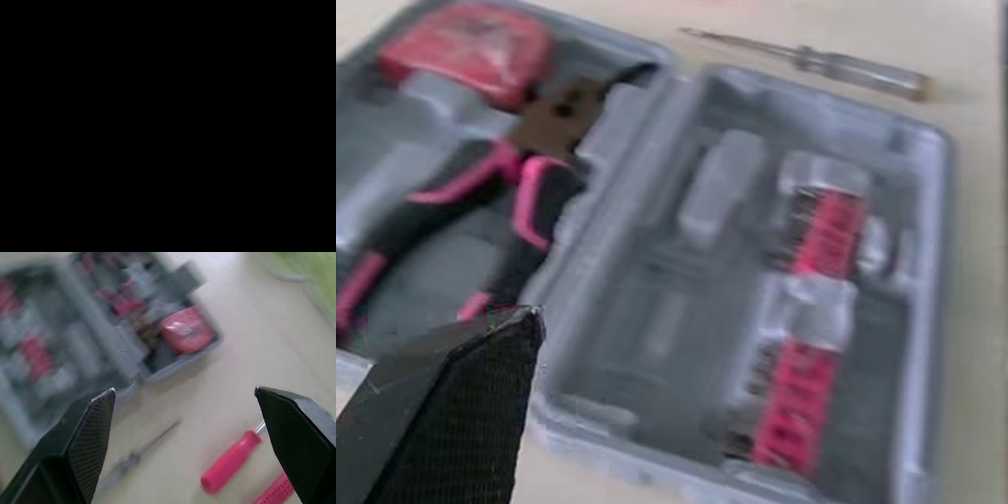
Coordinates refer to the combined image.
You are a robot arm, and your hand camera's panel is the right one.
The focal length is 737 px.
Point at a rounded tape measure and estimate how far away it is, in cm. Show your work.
Position in the image: (476, 47)
Edge pixels: (401, 33), (547, 68)
Apparent size = √((547 − 401)² + (68 − 33)²) = 150 px
Actual size ≈ 6.2 cm
Depth = focal length × actual size ÷ apparent size = 737 × 6.2 ÷ 150 = 30.5 cm
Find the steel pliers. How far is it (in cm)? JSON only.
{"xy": [533, 194], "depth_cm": 26.0}
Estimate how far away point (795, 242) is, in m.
0.276
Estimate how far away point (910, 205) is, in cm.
30.5
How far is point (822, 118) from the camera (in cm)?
32.7
